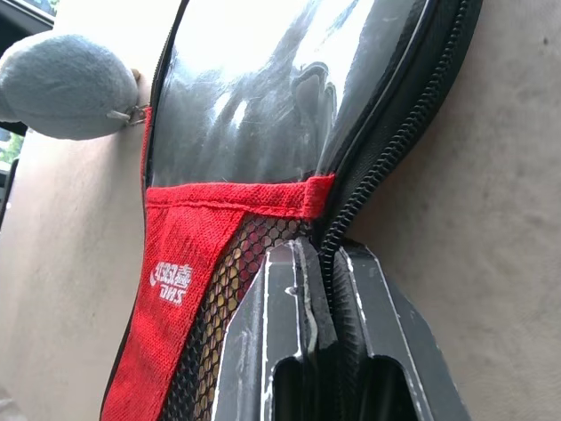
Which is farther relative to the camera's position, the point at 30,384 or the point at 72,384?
the point at 30,384

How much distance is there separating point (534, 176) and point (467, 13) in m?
0.046

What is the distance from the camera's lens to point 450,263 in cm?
9.0

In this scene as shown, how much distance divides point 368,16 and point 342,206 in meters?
0.055

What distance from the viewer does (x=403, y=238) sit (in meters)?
0.098

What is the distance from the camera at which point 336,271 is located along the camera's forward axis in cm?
8.2

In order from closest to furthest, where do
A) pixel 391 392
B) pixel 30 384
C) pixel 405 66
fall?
pixel 391 392, pixel 405 66, pixel 30 384

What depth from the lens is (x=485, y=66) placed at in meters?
0.092

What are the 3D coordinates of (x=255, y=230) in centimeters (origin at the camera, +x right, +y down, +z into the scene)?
(-0.8, 0.6, 10.9)

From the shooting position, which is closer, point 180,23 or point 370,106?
point 370,106

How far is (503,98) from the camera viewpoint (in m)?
0.089

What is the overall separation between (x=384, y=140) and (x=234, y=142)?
0.061 m

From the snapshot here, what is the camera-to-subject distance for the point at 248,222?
112 millimetres

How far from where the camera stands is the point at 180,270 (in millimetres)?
133

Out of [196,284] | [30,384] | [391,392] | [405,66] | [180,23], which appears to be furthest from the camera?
[30,384]

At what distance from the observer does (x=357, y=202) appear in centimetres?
8.8

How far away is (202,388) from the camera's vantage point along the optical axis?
113 millimetres

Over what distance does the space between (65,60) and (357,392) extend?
11.04 inches

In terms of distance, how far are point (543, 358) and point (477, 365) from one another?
1.3 cm

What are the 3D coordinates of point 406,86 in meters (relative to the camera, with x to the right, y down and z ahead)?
(0.032, -0.031, 0.088)

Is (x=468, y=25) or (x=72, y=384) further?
(x=72, y=384)

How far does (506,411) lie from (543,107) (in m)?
0.070

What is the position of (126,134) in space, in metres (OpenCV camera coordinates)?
(-0.118, -0.058, 0.266)
